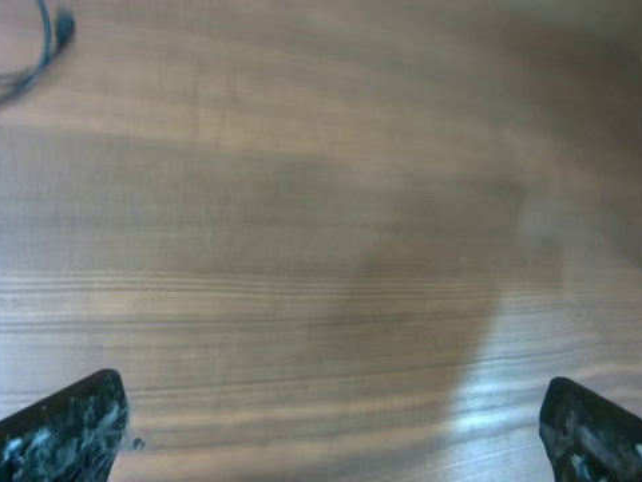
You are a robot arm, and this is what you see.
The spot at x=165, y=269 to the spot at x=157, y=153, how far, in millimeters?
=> 102 mm
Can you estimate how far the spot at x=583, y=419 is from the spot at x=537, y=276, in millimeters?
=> 410 mm
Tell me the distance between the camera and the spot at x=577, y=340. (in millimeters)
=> 424 mm
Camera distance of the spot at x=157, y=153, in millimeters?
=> 353 mm
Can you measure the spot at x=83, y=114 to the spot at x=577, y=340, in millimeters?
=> 494 mm
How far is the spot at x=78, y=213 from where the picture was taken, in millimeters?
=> 308 mm
